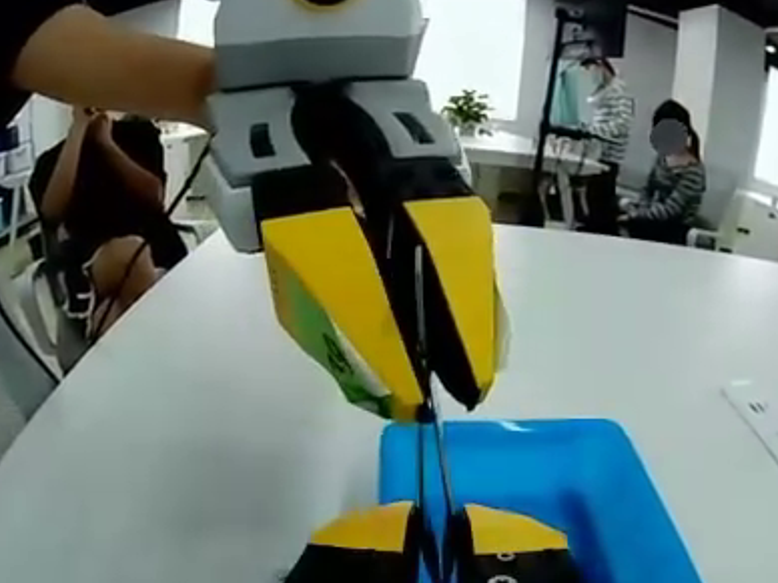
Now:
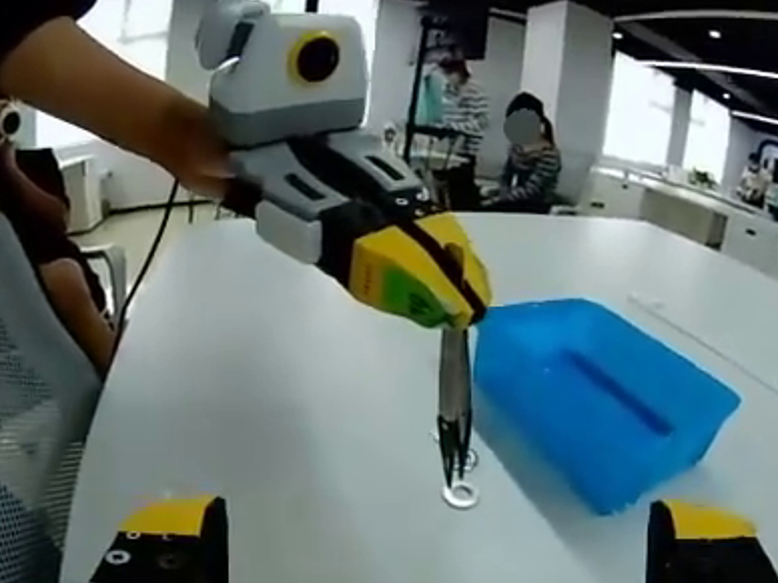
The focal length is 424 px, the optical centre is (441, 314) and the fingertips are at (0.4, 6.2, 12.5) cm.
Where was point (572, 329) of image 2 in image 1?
[580, 461]
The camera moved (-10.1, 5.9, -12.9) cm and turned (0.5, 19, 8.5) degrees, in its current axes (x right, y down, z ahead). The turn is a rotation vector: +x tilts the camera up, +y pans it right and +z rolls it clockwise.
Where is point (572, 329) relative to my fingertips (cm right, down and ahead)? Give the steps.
Same point in image 1: (580, 461)
Lens distortion: significant, but it mostly cancels in the depth
Without the rotation = (580, 461) rotated by (-0.5, -19, -8.5) degrees = (454, 446)
Disparity in x = 454 − 572 = -118 px
Pixels from centre = 454 − 441 = 13 px
Depth = (focal length × move right − pixels from centre × move ahead) / disparity = (424 × (-10.1) − 13 × (-12.9)) / (-118) = (-4282.4 − (-167.7)) / (-118) = -4114.7 / (-118) = 34.9 cm
Right of the camera ≈ 11.1 cm
Down from the camera ≈ 1.3 cm
Offset = (right, down, depth) − fingertips = (11.1, 1.3, 34.9) − (0.4, 6.2, 12.5) = (10.7, -4.9, 22.4) cm
If I closed now, would that point be between the fingertips? no
